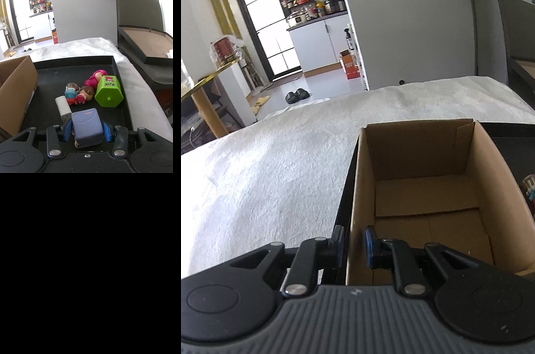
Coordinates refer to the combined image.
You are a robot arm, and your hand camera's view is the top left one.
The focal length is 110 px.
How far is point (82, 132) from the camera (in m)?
0.115
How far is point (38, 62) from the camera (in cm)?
33.4
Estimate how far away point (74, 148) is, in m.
0.155
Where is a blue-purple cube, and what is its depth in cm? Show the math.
Location: (86, 127)
Edges: (73, 131), (102, 125)
Apparent size = √((102 - 73)² + (131 - 125)²) = 30 px
True size ≈ 3.3 cm
Distance = focal length × true size / apparent size = 110 × 3.3 / 30 = 12.1 cm
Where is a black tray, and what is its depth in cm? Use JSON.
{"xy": [72, 62], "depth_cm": 33.5}
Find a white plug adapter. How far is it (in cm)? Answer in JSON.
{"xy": [63, 106], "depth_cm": 18.2}
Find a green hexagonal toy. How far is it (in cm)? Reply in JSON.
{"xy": [108, 93], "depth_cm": 19.2}
